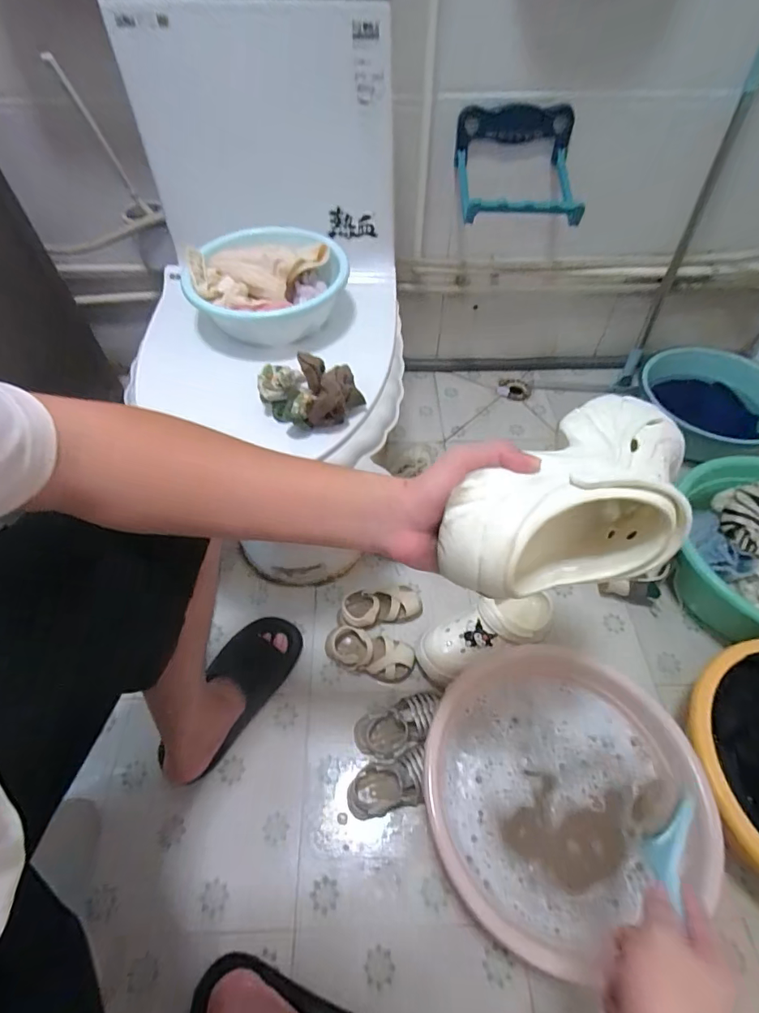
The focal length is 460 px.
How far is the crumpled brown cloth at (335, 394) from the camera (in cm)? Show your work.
Edge pixels: (312, 355), (312, 428)
Real span ≈ 8.8 cm
Span in the image = 428 - 355 = 73 px
Depth = focal length * real span / span in the image = 460 * 8.8 / 73 = 55.5 cm
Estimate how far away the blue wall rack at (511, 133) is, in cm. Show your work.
Edge pixels: (459, 205), (584, 205)
Real span ≈ 23.2 cm
Span in the image = 584 - 459 = 125 px
Depth = focal length * real span / span in the image = 460 * 23.2 / 125 = 85.4 cm
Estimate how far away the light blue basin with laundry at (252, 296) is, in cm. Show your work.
Edge pixels: (181, 282), (347, 282)
Real span ≈ 24.4 cm
Span in the image = 347 - 181 = 166 px
Depth = focal length * real span / span in the image = 460 * 24.4 / 166 = 67.6 cm
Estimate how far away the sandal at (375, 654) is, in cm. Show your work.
Edge pixels: (326, 638), (413, 670)
Real span ≈ 16.2 cm
Span in the image = sqrt((413 - 326)^2 + (670 - 638)^2) = 93 px
Depth = focal length * real span / span in the image = 460 * 16.2 / 93 = 80.1 cm
